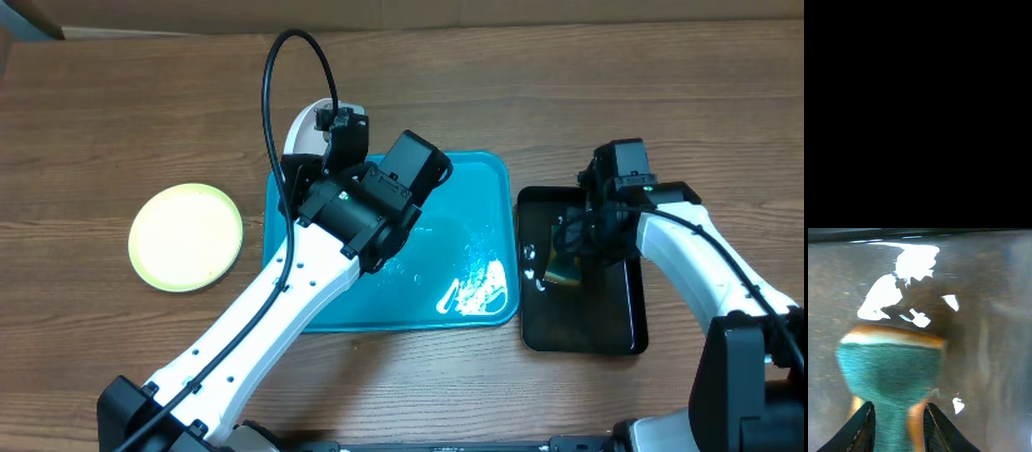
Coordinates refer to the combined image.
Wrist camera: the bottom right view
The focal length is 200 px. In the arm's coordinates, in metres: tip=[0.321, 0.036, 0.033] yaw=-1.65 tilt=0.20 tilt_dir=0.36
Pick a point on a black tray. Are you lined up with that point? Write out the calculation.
Black tray: at (999, 321)
Where the gripper would land: (903, 376)
Error right in the image ≈ 0.057 m
Error up in the image ≈ 0.038 m
Image right, in the arm's axes = (cos(yaw), sin(yaw)) = (cos(-1.65), sin(-1.65)) = (-0.079, -0.997)
Image up, in the arm's axes = (-sin(yaw), cos(yaw)) = (0.997, -0.079)
Move = error right × image right + error up × image up = 0.057 × (-0.079, -0.997) + 0.038 × (0.997, -0.079) = (0.033, -0.060) m
Goal = tip + move = (0.321, 0.036) + (0.033, -0.060) = (0.354, -0.024) m
Distance to move = √(0.033² + (-0.060)²) = 0.068 m
Lined up (within 0.02 m)? 0.068 ≥ 0.02, so no
